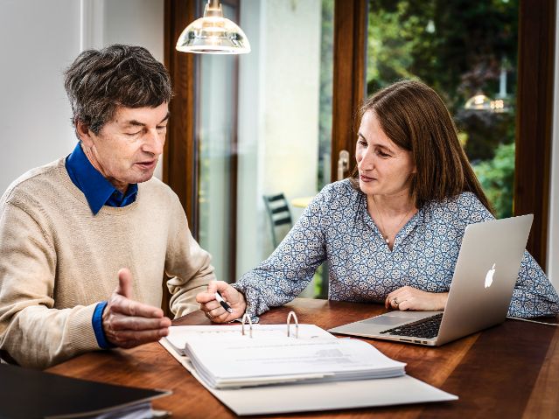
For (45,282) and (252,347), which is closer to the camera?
(252,347)

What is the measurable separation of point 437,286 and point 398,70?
101 inches

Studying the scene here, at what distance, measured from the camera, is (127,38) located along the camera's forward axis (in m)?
3.53

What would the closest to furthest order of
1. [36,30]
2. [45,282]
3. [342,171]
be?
[45,282] → [36,30] → [342,171]

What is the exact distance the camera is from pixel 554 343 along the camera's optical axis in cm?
163

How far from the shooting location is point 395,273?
2047mm

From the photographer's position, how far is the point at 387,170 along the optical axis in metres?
2.08

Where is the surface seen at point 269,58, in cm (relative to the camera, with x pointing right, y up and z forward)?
(-5, 75, 378)

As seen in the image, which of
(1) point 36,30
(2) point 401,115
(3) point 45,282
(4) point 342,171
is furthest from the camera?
(4) point 342,171

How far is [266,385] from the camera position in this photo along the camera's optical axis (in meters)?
1.21

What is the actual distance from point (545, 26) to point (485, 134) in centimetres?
152

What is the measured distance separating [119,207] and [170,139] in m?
2.03

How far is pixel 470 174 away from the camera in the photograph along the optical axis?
221cm

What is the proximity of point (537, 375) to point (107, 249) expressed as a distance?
1.03 metres

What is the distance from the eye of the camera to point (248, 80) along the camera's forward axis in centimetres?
384

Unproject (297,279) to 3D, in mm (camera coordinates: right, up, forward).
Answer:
(51, -193, 2113)

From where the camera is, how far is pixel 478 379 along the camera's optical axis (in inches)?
52.7

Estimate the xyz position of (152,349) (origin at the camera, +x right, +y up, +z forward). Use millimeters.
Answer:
(-244, -269, 1473)

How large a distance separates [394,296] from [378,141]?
436mm

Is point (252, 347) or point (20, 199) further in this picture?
point (20, 199)

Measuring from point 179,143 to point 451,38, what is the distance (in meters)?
2.47

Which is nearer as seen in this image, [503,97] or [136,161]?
[136,161]

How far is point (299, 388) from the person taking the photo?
1210 mm
